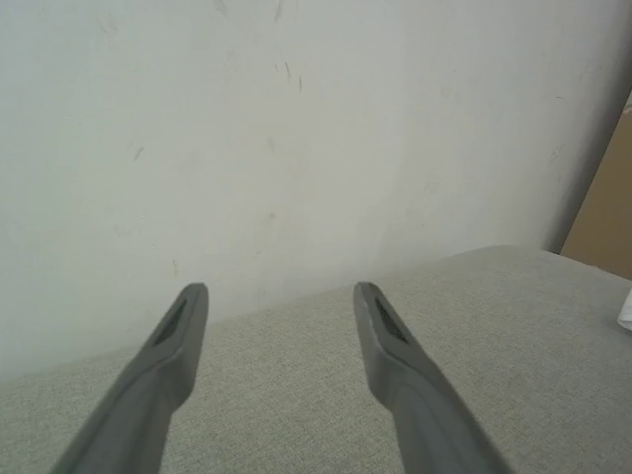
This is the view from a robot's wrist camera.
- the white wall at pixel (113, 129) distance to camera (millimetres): 310
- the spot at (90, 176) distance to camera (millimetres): 312
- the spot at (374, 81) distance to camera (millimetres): 460
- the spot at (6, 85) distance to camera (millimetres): 255
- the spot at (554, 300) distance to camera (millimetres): 393
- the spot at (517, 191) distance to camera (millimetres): 797
